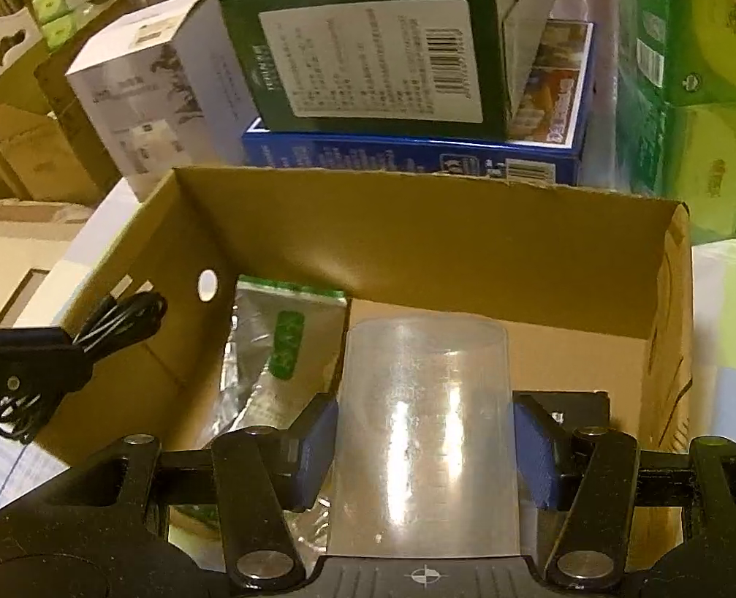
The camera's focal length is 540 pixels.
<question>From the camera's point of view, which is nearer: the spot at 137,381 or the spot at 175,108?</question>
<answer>spot at 137,381</answer>
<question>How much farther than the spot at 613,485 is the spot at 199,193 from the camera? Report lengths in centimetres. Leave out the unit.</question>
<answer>30.1</answer>
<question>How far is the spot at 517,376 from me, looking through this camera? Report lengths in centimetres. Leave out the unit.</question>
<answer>34.5</answer>
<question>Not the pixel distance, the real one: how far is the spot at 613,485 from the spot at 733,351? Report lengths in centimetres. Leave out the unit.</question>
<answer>31.6</answer>
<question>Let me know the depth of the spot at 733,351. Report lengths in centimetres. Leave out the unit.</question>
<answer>31.0</answer>
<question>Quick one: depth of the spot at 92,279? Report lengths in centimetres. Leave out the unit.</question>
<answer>31.5</answer>
